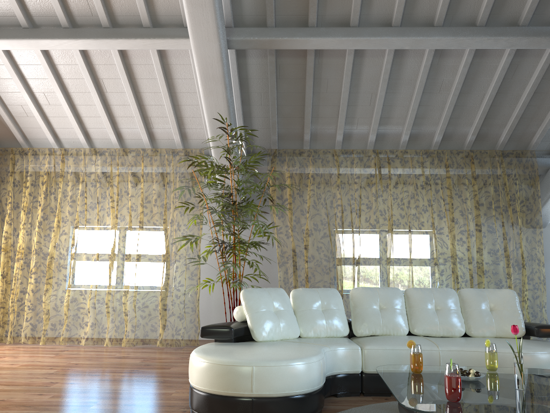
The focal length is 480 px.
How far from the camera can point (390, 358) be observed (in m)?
3.56

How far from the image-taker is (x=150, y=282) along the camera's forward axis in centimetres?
1363

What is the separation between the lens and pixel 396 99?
5736mm

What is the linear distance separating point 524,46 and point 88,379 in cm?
516

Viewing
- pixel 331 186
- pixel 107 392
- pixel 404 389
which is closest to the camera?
pixel 404 389

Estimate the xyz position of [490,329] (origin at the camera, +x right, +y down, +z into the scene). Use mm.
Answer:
(1809, 1037, 4006)

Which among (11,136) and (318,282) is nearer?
(11,136)

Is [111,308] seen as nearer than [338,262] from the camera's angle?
Yes

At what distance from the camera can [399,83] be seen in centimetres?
553

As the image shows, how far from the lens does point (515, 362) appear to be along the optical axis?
2.47 metres

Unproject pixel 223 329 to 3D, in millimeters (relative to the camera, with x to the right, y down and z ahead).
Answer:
(-371, 887, 3442)

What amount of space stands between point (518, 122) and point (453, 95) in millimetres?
1090

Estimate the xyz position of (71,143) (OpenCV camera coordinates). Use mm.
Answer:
(-2790, -859, 6538)

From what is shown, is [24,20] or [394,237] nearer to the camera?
[24,20]

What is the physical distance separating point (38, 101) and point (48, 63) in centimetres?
73

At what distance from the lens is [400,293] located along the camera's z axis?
13.8ft

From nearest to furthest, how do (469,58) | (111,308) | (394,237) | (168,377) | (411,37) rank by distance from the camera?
(168,377) → (411,37) → (469,58) → (394,237) → (111,308)

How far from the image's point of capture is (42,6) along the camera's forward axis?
4850 millimetres

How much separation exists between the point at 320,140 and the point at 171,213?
6954 millimetres

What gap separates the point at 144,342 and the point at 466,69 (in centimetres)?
1090

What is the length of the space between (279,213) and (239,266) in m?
7.84

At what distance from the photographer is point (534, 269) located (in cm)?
1100

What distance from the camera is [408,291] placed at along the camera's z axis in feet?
13.8
